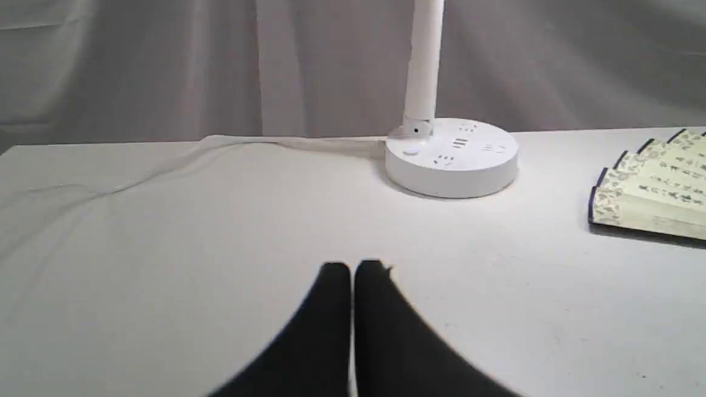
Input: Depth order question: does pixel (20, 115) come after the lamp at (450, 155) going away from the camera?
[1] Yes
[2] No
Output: 1
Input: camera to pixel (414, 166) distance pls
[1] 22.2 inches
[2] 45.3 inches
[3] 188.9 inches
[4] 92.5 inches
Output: 1
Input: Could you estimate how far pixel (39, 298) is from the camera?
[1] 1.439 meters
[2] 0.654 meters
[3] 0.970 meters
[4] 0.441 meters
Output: 4
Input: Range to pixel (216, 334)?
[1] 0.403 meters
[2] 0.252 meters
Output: 1
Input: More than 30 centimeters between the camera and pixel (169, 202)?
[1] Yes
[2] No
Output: 1
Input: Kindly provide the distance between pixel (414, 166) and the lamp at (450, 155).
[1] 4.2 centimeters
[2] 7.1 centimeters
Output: 1
